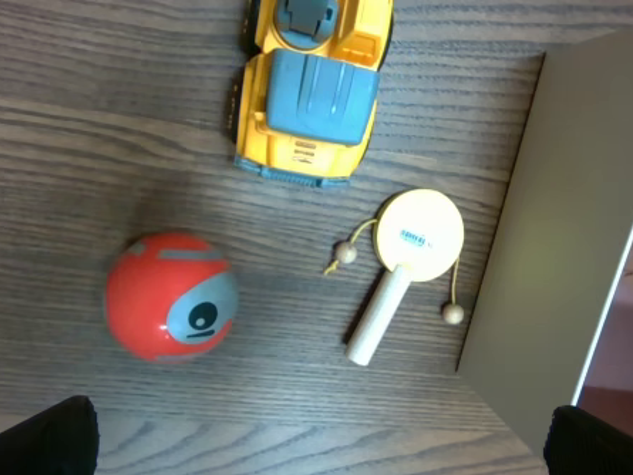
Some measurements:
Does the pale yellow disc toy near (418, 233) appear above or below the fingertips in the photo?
The pale yellow disc toy near (418, 233) appears above the fingertips in the photo.
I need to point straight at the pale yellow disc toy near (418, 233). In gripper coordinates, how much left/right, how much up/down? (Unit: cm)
Aligning the claw with the pale yellow disc toy near (418, 233) in gripper coordinates takes 5.1 centimetres right and 2.5 centimetres down.
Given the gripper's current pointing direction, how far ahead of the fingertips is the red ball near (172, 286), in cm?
The red ball near (172, 286) lies ahead of the gripper tips, along the gripper axis, by 9.1 centimetres.
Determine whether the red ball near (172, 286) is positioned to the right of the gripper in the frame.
Nope
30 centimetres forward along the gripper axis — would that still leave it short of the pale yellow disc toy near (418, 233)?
Nope
